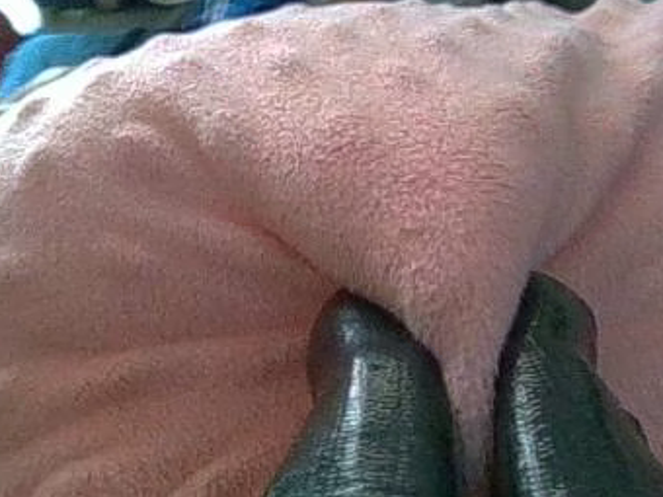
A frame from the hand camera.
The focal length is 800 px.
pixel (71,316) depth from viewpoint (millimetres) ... 116
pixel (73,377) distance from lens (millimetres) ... 113
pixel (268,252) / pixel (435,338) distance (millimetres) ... 39
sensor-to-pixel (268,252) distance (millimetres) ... 107
